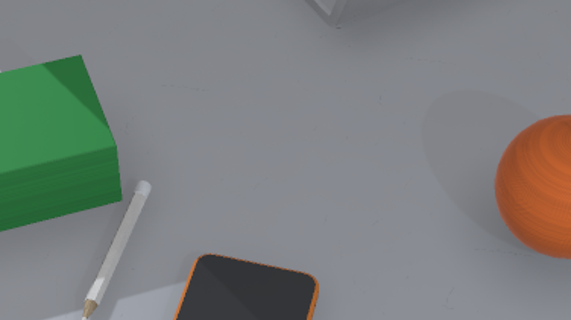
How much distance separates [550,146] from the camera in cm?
67.9

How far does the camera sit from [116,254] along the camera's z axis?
0.702m

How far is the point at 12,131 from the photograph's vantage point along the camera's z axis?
707 mm

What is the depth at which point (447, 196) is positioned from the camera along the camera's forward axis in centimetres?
74.8

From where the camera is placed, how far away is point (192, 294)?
26.93 inches

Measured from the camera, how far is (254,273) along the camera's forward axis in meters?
0.695

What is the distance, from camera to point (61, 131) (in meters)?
0.708
